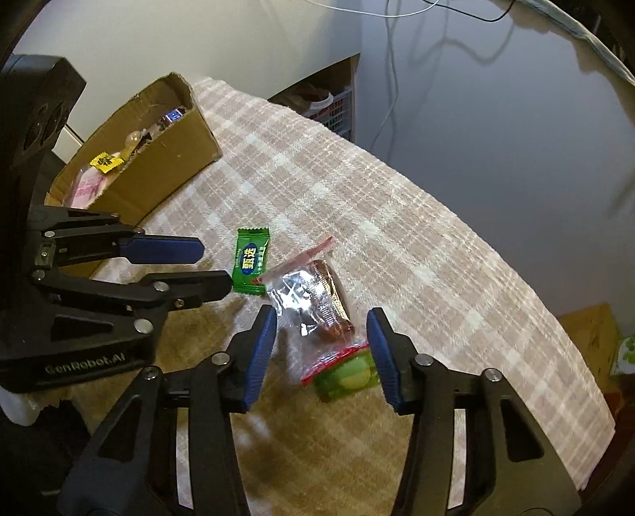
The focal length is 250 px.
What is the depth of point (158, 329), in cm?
7.7
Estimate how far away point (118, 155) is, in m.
0.21
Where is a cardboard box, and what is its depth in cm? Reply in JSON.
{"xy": [186, 147], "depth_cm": 17.7}
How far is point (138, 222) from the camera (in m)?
0.20
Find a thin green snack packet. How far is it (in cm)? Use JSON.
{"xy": [252, 244], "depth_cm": 16.9}
